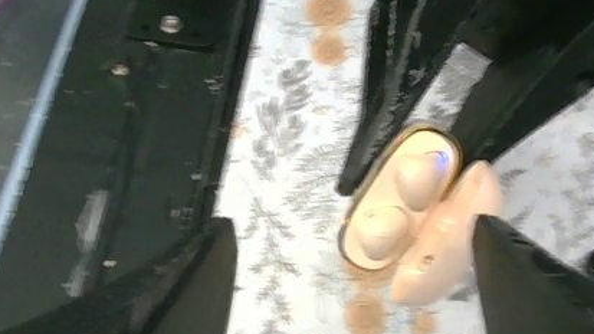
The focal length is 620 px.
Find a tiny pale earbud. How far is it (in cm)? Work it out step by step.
Pixel: (420, 172)
Edge pixels: (411, 209), (427, 153)
Size in the image = sqrt((427 - 411)^2 + (209 - 153)^2) = 58 px
True size: about 1.8 cm
Distance from the camera = focal length * true size / size in the image = 620 * 1.8 / 58 = 19.2 cm
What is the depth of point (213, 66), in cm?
49.0
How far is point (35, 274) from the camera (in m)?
0.410
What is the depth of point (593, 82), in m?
0.193
